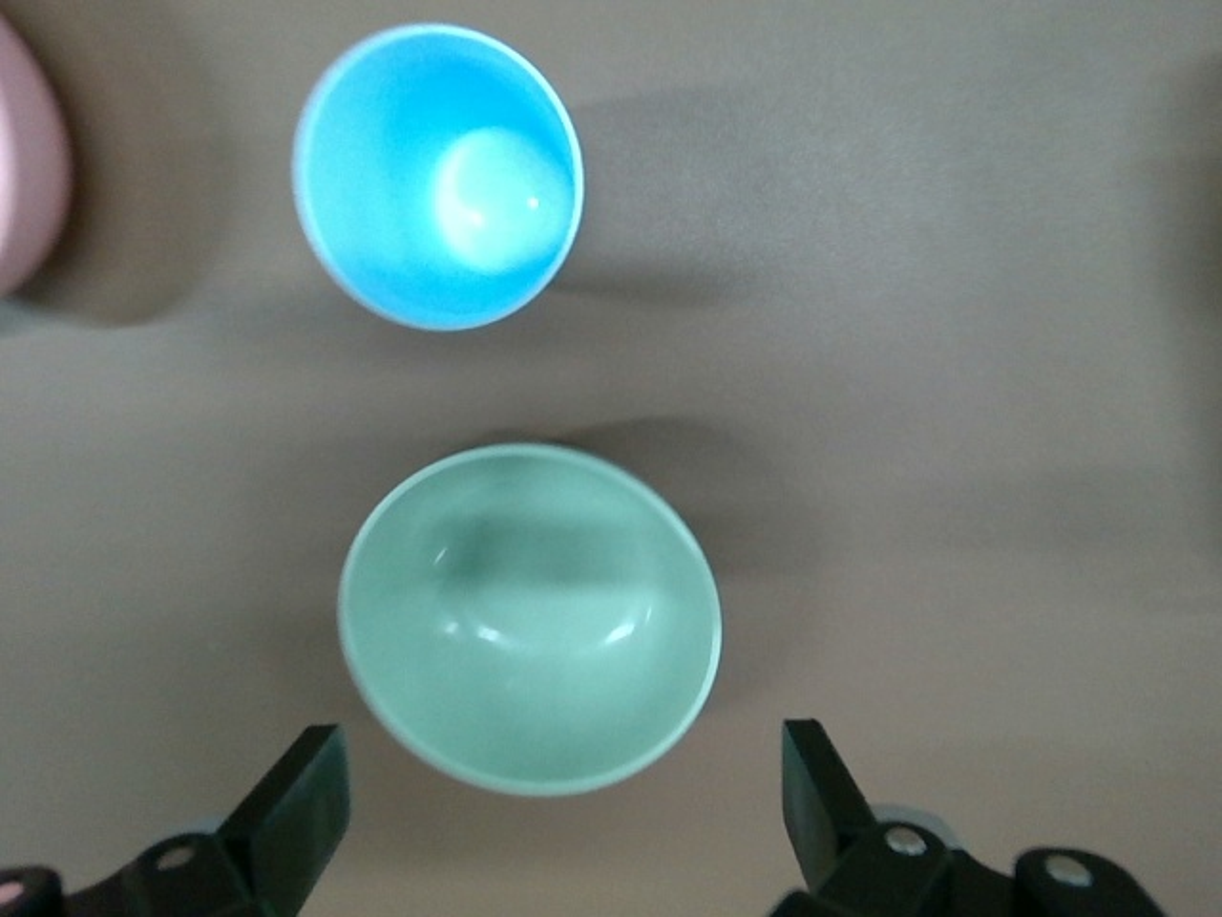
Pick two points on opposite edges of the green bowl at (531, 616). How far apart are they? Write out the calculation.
Real span ≈ 14.0 cm
Opposite edges: (340, 619), (718, 619)
Span in pixels = 718 - 340 = 378 px
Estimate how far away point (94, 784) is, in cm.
36.4
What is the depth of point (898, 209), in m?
0.271
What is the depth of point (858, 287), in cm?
27.9
